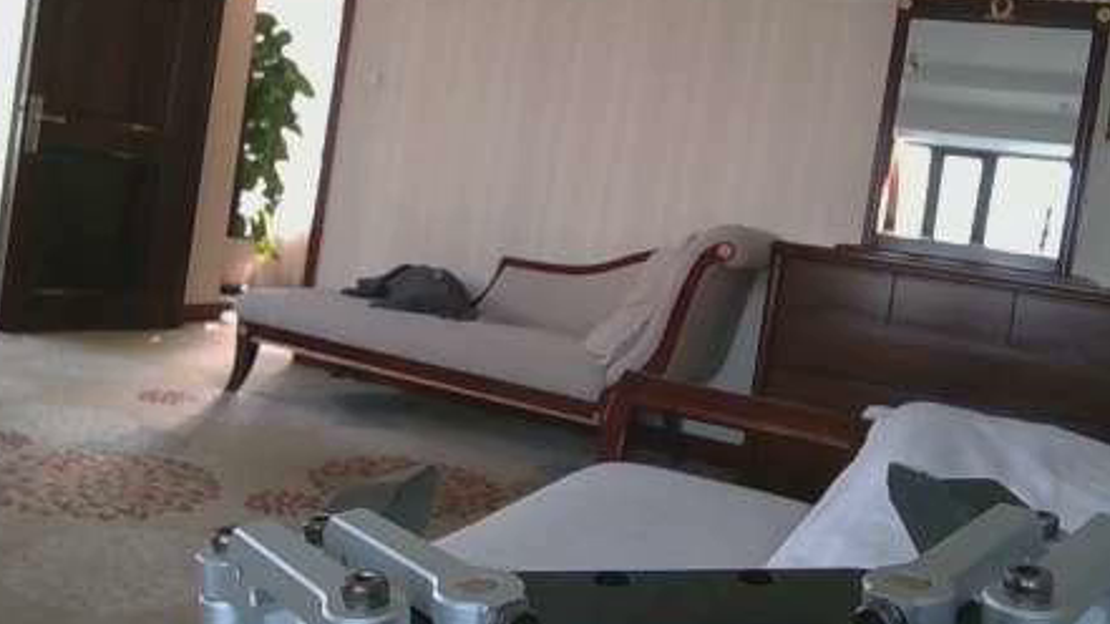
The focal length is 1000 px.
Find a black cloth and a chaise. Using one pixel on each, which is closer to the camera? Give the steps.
Black cloth: at (414, 288), depth: about 388.5 cm
Chaise: at (597, 338), depth: about 346.1 cm
Depths: 346.1 < 388.5
Closer to the camera: chaise
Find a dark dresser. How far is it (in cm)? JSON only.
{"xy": [867, 330], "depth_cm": 317.0}
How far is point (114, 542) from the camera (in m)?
2.167
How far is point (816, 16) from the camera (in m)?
3.725
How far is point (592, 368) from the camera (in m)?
3.272
